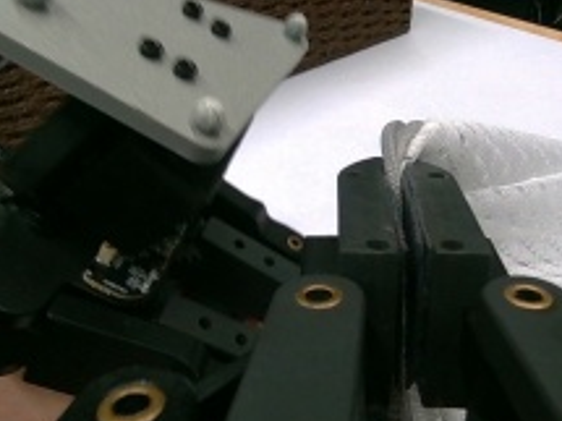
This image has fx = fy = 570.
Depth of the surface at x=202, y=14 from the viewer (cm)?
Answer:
About 11.8 centimetres
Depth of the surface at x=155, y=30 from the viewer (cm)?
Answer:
About 10.9 centimetres
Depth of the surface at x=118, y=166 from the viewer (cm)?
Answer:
About 11.5 centimetres
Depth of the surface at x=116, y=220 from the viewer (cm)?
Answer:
About 12.5 centimetres
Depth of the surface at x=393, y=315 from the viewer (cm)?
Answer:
About 8.1 centimetres
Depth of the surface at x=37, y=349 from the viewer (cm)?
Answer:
About 12.5 centimetres
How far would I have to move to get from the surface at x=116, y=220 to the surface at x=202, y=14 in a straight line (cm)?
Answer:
About 4.7 centimetres
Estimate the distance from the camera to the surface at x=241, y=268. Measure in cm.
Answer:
About 16.7 centimetres
